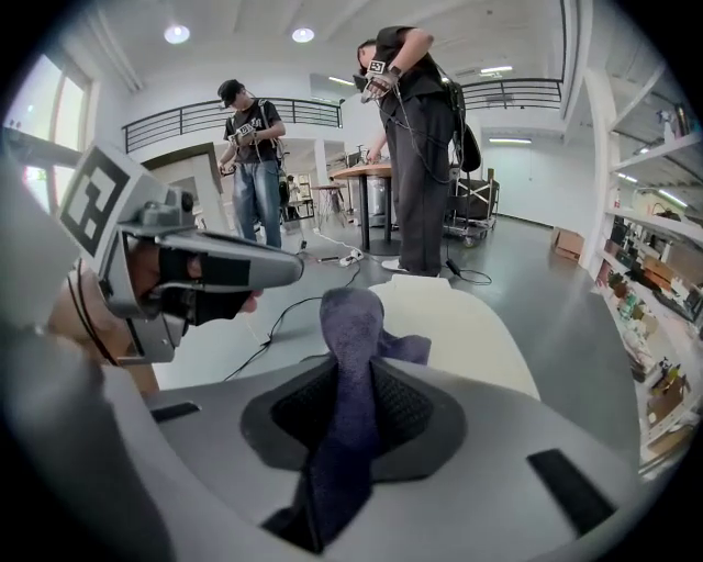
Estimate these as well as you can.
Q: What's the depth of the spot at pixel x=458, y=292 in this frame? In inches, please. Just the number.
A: 8.9
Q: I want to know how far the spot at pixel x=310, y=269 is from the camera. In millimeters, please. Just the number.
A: 1346
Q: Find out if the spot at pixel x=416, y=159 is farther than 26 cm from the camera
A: Yes.
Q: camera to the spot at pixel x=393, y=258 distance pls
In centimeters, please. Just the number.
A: 143.6
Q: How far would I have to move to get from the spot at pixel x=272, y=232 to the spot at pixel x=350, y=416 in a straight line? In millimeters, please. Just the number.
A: 1596
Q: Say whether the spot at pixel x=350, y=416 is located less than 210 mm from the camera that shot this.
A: Yes.
